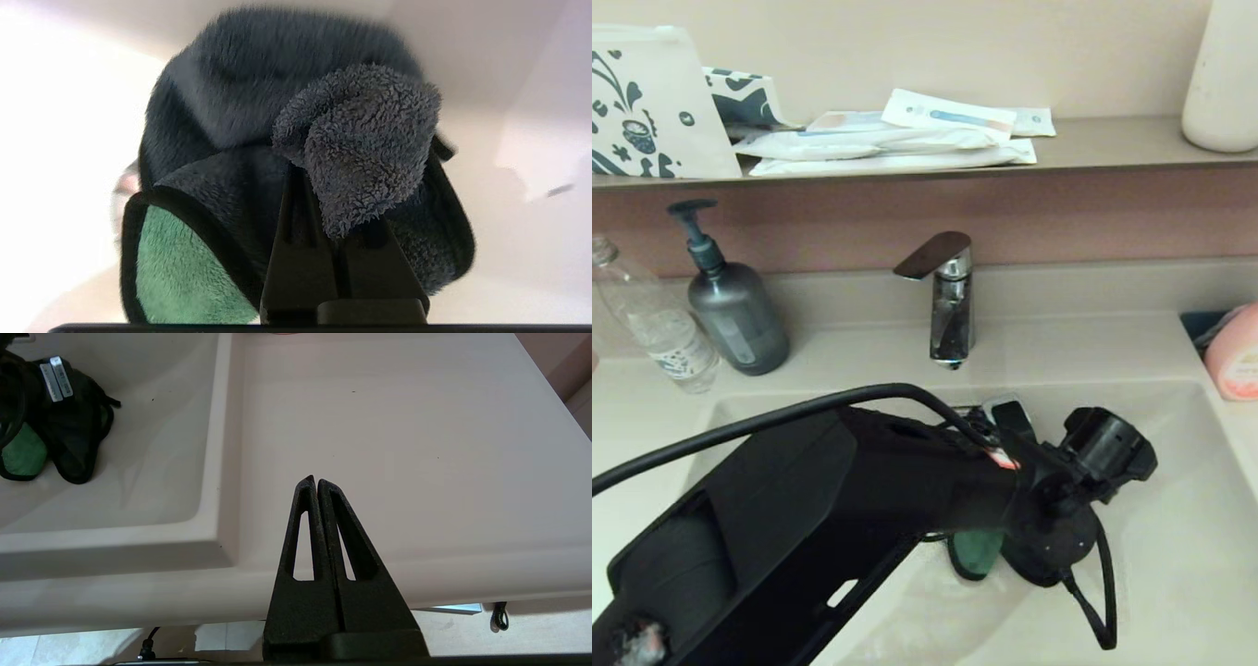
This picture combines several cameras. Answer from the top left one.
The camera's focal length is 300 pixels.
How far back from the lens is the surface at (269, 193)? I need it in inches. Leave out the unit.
5.0

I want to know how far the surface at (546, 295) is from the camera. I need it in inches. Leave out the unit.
5.8

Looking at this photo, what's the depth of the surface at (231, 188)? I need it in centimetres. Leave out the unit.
12.3

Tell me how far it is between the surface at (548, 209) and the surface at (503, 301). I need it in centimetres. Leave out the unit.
5.3

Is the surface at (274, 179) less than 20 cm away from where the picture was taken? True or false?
True.

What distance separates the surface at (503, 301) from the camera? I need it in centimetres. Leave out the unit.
15.4

